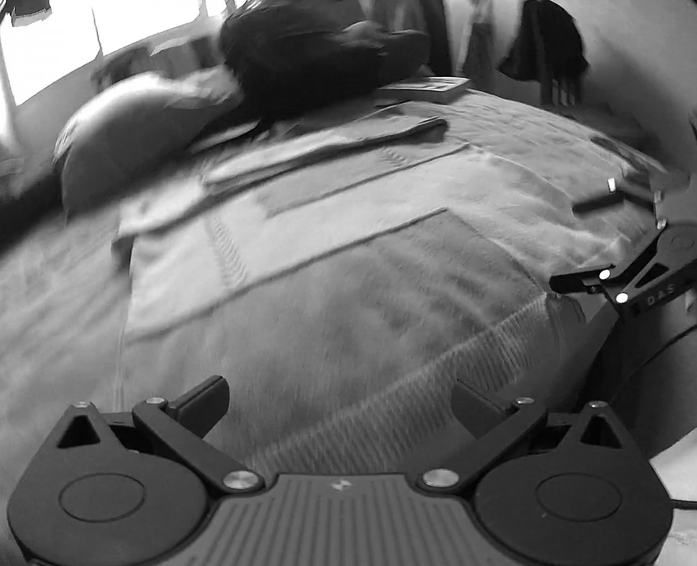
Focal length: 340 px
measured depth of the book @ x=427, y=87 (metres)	0.747
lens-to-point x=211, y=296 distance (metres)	0.247
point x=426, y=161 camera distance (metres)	0.391
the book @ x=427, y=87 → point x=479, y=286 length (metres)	0.726
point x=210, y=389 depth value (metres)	0.118
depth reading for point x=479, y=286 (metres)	0.230
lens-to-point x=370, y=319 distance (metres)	0.217
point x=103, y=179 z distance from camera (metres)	0.550
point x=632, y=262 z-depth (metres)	0.159
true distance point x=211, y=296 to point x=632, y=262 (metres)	0.299
